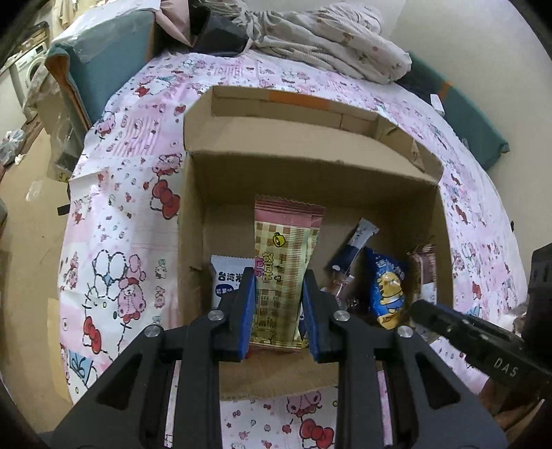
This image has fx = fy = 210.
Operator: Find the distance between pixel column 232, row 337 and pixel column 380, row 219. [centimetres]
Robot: about 28.2cm
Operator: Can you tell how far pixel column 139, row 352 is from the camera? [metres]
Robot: about 0.052m
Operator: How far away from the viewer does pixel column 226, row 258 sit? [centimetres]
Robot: about 20.4cm
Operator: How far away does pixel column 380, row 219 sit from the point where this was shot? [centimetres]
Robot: about 29.0cm
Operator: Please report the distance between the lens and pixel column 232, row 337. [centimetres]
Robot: about 6.9cm
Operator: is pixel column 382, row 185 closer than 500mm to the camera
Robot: yes
